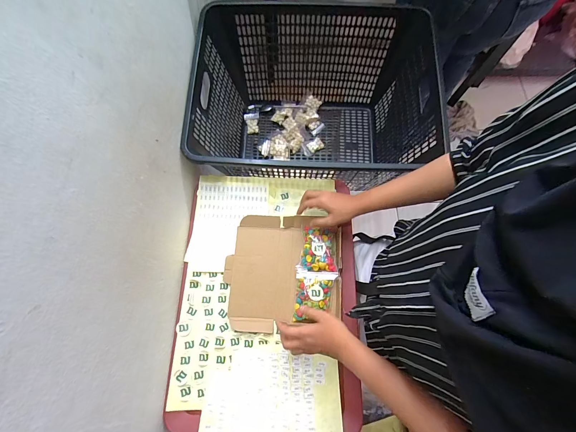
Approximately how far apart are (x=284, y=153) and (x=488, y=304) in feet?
2.44

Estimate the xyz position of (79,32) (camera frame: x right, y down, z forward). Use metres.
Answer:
(-0.232, -0.204, 0.298)

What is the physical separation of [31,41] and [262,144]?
68.1 centimetres

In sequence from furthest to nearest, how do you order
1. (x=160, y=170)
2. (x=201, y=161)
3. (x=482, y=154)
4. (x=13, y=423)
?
1. (x=201, y=161)
2. (x=160, y=170)
3. (x=482, y=154)
4. (x=13, y=423)

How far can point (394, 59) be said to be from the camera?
2.545ft

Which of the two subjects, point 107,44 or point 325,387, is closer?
point 107,44

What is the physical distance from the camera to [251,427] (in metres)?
0.49

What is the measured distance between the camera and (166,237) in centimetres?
50.4

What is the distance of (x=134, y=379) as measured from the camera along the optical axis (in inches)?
16.32

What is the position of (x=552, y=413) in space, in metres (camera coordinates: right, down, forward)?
(0.160, 0.120, 0.162)

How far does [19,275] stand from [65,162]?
11.8cm

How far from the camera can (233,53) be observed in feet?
2.56

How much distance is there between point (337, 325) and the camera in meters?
0.45

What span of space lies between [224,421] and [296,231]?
1.272ft

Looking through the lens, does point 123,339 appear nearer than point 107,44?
No

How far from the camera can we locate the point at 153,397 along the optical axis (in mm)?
472

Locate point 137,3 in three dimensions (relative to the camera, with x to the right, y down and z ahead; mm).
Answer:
(-234, -329, 415)

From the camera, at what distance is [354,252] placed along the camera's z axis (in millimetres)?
623

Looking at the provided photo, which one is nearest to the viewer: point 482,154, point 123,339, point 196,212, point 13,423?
point 13,423

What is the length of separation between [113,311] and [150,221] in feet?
0.48

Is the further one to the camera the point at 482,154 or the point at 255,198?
the point at 255,198

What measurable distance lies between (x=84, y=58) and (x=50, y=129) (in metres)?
0.10

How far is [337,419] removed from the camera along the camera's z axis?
49.0cm
